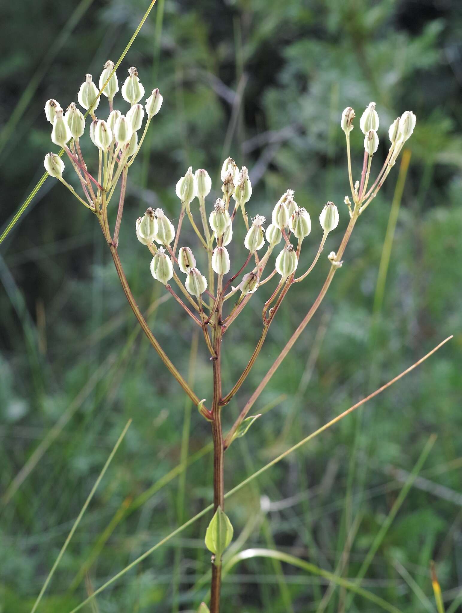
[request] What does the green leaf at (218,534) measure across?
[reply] Around 7 mm.
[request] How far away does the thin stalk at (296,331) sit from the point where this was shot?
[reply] Around 224 mm.
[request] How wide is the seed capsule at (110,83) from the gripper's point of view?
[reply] Around 5 mm.
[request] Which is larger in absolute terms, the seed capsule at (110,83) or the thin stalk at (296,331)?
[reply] The thin stalk.
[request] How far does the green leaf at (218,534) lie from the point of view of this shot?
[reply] Around 219 mm.
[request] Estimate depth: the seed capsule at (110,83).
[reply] Around 243 mm.
